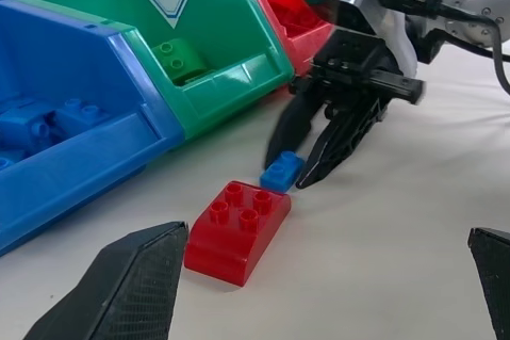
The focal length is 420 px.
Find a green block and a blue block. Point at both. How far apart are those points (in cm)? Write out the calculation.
Green block: at (253, 61), depth ≈ 29.9 cm
Blue block: at (282, 173), depth ≈ 24.7 cm
Gap in the image plane ≈ 8.8 cm
Depth gap = 29.9 − 24.7 = 5.2 cm
Distance = √(gap in the image plane² + depth gap²) = √(8.8² + 5.2²) = 10.2 cm
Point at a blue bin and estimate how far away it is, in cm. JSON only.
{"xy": [64, 115], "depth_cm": 24.7}
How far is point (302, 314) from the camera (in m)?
0.185
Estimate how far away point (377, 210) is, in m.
0.242
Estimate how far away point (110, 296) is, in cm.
6.4
